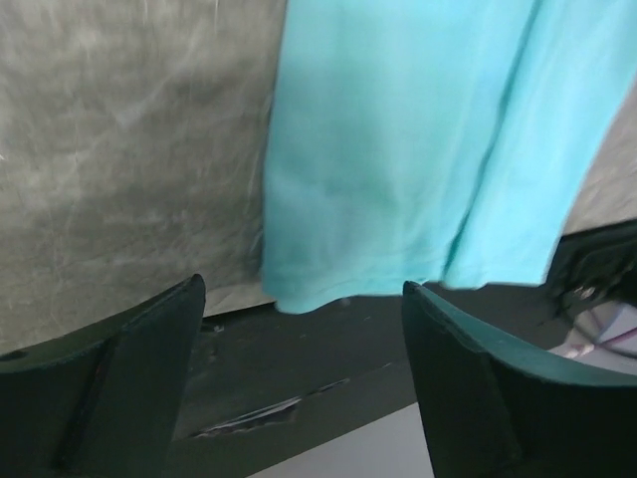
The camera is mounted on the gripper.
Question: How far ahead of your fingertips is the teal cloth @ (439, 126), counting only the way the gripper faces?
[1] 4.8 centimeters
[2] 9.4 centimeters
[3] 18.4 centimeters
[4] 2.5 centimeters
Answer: 2

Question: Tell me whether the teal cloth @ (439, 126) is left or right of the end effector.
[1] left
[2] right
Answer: 2

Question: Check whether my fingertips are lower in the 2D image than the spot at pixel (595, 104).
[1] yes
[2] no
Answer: 1

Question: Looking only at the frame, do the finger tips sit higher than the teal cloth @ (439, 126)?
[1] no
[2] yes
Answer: 1

